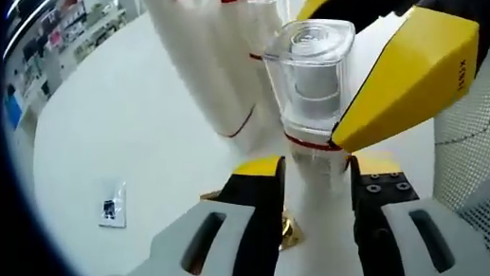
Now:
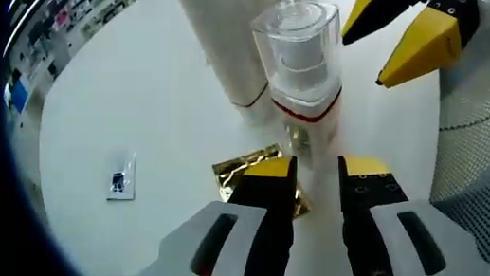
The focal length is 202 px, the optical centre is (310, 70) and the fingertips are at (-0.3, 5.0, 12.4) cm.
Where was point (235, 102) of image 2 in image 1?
[220, 132]
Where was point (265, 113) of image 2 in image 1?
[251, 144]
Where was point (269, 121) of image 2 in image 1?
[254, 152]
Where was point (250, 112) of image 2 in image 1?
[235, 142]
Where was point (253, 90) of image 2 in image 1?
[237, 120]
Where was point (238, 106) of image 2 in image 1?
[223, 136]
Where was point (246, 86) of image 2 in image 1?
[229, 116]
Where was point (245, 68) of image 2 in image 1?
[227, 97]
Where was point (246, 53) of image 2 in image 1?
[227, 82]
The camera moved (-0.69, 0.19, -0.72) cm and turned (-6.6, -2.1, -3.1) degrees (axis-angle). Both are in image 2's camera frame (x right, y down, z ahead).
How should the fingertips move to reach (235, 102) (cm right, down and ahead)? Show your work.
Same point in image 1: (220, 132)
Lens distortion: too large to triangulate
Estimated depth ≈ 15.1 cm
Right of the camera ≈ -6.0 cm
Down from the camera ≈ 2.6 cm
Offset = (right, down, depth) − fingertips = (-6.0, 2.6, 15.1) − (-0.3, 5.0, 12.4) = (-5.7, -2.4, 2.7) cm
Between the fingers? no
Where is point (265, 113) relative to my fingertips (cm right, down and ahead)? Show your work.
Same point in image 1: (251, 144)
Lens distortion: small
With the camera's turn undone = (251, 144) rotated by (6.6, 2.1, 3.1) degrees = (258, 115)
Disparity in x = 258 − 265 = -7 px, too small to triangulate
Estimated depth ≈ 17.2 cm
Right of the camera ≈ -4.0 cm
Down from the camera ≈ 3.8 cm
Offset = (right, down, depth) − fingertips = (-4.0, 3.8, 17.2) − (-0.3, 5.0, 12.4) = (-3.7, -1.2, 4.8) cm
Between the fingers? no
